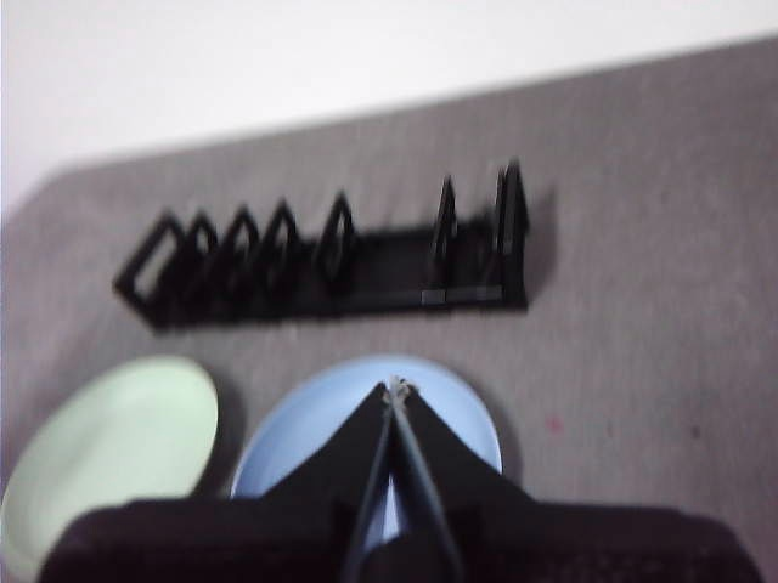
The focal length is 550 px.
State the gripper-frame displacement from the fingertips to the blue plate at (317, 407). 2.6 inches to the left, 7.2 inches down and 10.7 inches forward
